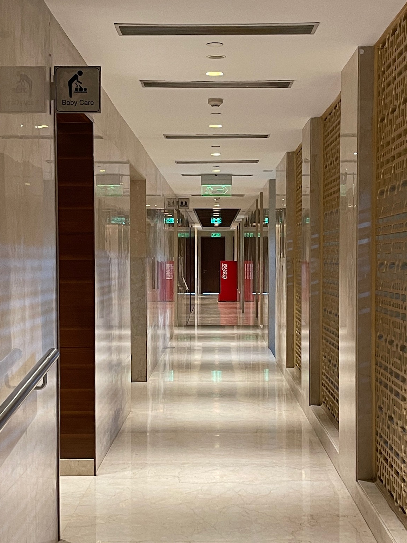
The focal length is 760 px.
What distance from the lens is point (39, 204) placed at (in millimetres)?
4313

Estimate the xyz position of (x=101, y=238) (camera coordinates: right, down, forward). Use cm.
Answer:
(-87, -28, 649)

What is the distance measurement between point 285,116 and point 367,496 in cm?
458

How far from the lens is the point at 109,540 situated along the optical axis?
4.79 meters

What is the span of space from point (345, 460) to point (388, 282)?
1.72 m

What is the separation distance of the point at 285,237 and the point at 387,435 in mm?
6933

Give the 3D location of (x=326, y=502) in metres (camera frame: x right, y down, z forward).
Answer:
(0.90, 1.69, 5.52)

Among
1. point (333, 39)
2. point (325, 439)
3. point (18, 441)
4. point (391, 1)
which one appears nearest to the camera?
point (18, 441)

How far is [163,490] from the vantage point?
583cm

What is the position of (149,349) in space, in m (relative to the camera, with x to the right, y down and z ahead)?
(-0.83, 1.19, 11.52)

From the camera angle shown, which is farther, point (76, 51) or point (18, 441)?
point (76, 51)

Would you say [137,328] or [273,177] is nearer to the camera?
[137,328]

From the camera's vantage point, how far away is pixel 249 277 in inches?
992

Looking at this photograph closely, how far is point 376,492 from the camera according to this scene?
5.15 metres

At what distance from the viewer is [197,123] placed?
28.7 ft

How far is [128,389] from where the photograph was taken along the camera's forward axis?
8598mm

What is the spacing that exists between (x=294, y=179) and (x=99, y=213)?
546 cm

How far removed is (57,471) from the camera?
190 inches

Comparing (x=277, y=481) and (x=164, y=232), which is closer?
(x=277, y=481)

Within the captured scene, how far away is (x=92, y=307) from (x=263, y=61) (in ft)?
7.76

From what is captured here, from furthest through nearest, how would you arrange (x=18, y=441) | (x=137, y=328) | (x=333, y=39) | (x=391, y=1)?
(x=137, y=328) > (x=333, y=39) > (x=391, y=1) > (x=18, y=441)

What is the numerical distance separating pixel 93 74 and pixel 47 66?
10.9 inches

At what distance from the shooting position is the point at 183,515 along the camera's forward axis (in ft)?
17.2
